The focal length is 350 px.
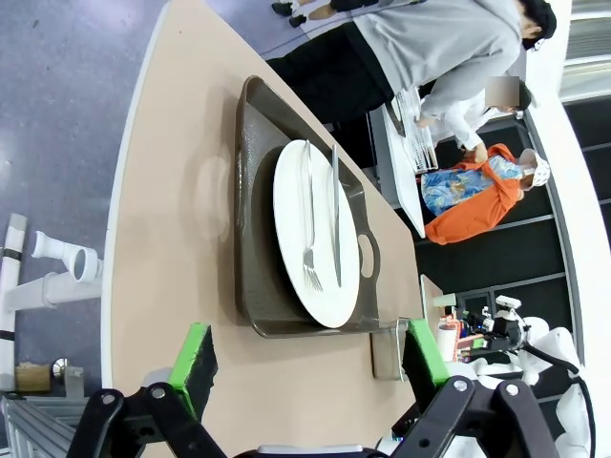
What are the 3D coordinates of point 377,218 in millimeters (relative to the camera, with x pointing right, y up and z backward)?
(178, 40, -839)

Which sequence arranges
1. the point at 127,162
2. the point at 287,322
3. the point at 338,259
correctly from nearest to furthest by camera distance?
the point at 127,162 < the point at 287,322 < the point at 338,259

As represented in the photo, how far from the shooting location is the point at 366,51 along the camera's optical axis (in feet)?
3.226

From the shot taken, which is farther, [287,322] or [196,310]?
[287,322]

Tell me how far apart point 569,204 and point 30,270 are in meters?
5.262

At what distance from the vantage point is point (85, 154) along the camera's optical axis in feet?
3.372

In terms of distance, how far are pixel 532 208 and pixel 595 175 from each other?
44.05 inches

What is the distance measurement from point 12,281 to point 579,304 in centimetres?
534.3

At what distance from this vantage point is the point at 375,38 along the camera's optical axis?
96.3cm

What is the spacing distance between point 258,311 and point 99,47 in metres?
1.373

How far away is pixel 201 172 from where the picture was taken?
30.7 centimetres

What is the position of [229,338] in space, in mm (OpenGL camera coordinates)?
(-67, -93, -296)

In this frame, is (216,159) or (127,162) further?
(216,159)

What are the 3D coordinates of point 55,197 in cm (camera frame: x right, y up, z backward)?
(-80.4, 11.7, -91.2)

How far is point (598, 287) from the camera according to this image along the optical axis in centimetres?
335.1

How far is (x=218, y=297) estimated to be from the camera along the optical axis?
29.5 centimetres

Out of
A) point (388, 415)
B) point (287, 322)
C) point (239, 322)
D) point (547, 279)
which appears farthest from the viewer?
point (547, 279)

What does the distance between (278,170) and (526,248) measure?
5063 millimetres

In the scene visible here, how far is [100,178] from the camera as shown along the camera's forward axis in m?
1.076

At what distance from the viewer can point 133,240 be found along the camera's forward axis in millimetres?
226

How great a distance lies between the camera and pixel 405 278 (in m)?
1.030

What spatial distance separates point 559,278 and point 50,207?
17.817 feet

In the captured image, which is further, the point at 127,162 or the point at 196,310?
the point at 196,310
